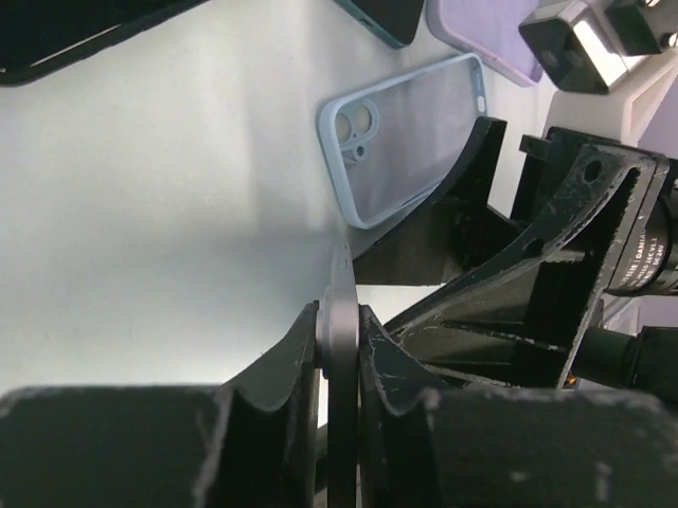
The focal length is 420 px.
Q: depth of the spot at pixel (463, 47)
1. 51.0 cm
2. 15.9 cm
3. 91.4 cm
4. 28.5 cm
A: 4. 28.5 cm
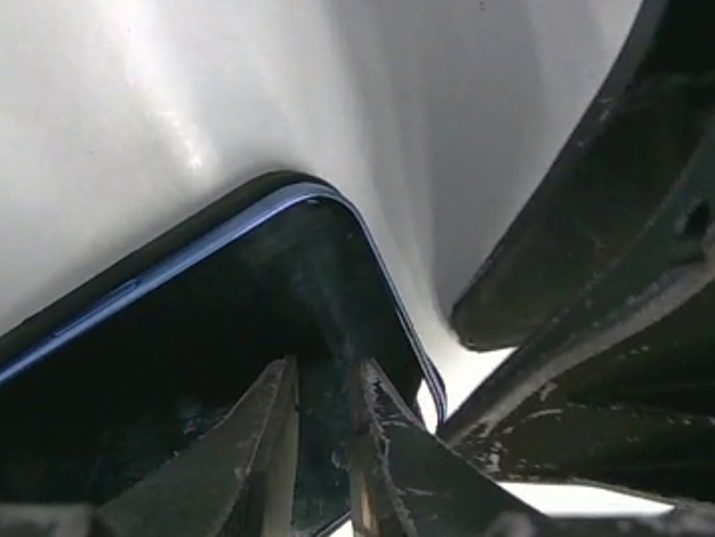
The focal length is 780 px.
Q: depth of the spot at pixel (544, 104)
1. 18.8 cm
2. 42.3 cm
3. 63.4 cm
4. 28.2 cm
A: 1. 18.8 cm
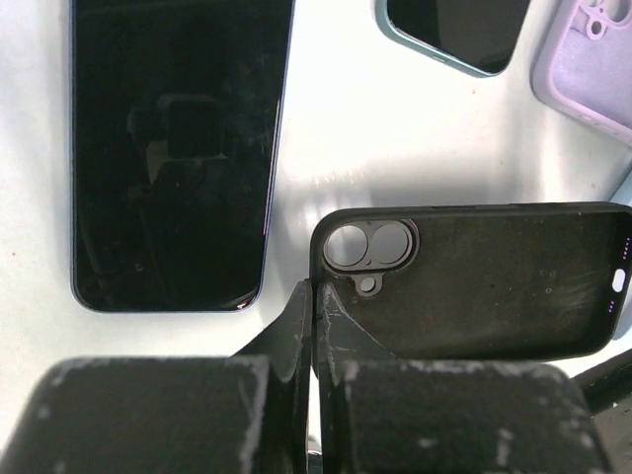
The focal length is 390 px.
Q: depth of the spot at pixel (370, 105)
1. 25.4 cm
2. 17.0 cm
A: 2. 17.0 cm
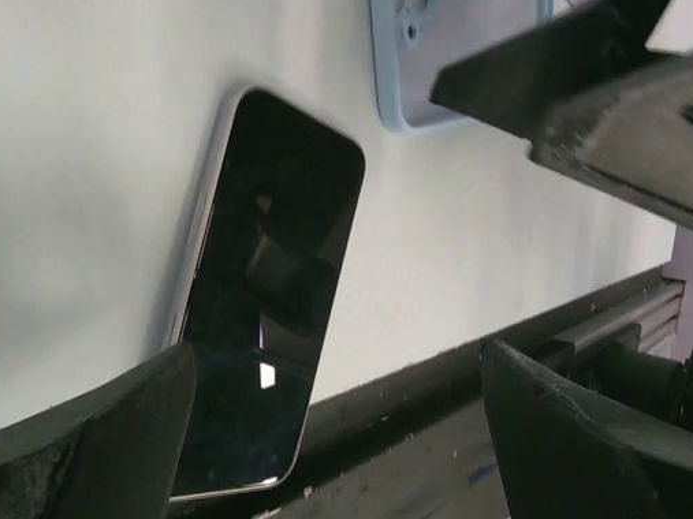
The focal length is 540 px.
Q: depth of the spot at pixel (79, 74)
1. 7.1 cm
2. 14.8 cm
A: 2. 14.8 cm
